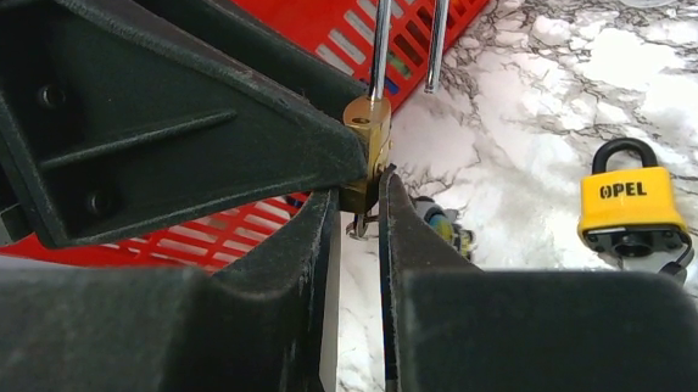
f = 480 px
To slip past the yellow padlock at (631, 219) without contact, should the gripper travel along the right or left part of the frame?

left

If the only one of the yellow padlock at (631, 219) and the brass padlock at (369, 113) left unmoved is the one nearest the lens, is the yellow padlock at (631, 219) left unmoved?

no

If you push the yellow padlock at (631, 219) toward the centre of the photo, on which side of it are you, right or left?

right

